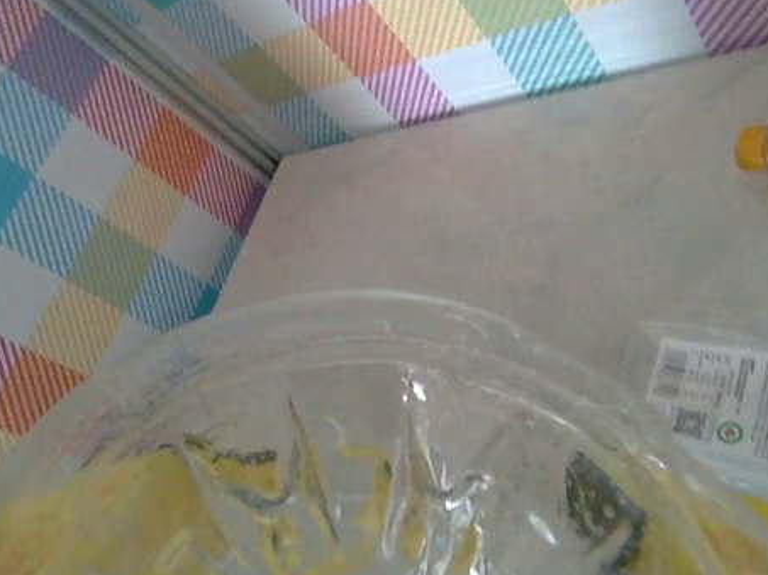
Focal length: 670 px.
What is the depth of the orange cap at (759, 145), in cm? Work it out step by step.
Real size: about 2.9 cm
Edges: (759, 126), (759, 170)
Apparent size = 170 - 126 = 44 px
Depth = focal length * real size / apparent size = 670 * 2.9 / 44 = 44.2 cm
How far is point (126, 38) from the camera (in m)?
0.817
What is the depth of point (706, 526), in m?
0.069
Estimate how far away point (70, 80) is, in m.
0.788
